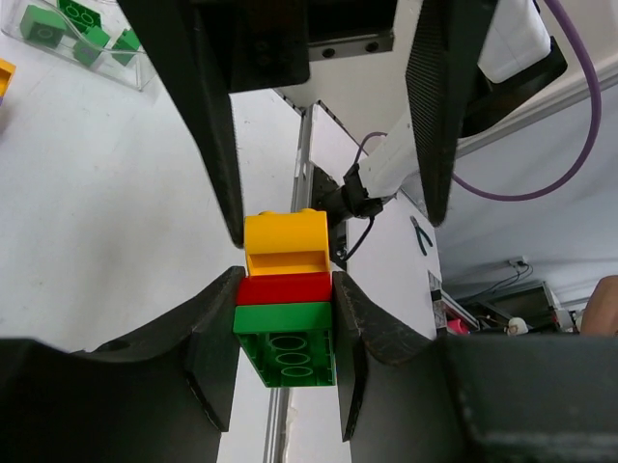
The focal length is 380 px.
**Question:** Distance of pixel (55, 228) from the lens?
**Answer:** Pixel (55, 228) appears at a camera distance of 36.2 centimeters.

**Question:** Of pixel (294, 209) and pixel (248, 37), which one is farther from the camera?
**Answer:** Of pixel (248, 37) and pixel (294, 209), the more remote from the camera is pixel (294, 209).

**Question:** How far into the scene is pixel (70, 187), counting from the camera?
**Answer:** Pixel (70, 187) sits 38.7 centimeters from the camera.

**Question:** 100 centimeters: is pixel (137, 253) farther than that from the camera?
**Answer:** nope

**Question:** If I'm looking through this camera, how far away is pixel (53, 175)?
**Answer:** As far as I can tell, pixel (53, 175) is 37.8 centimeters from the camera.

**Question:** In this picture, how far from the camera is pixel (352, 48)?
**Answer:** The distance from the camera to pixel (352, 48) is 17.1 centimeters.

